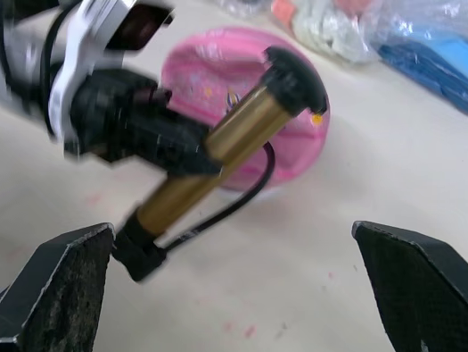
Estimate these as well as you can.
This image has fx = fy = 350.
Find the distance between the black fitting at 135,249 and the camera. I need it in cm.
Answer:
26.0 centimetres.
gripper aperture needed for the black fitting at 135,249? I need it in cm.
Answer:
4.1 centimetres.
